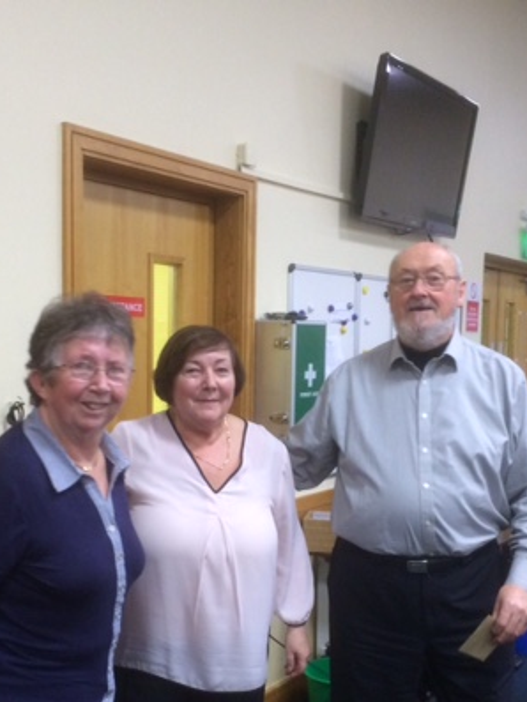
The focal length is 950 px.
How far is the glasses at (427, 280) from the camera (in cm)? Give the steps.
Edge pixels: (390, 281), (459, 281)
Physical size ≈ 16.7 cm
Apparent size = 459 − 390 = 69 px
Distance from the camera = focal length × physical size / apparent size = 950 × 16.7 / 69 = 229.9 cm
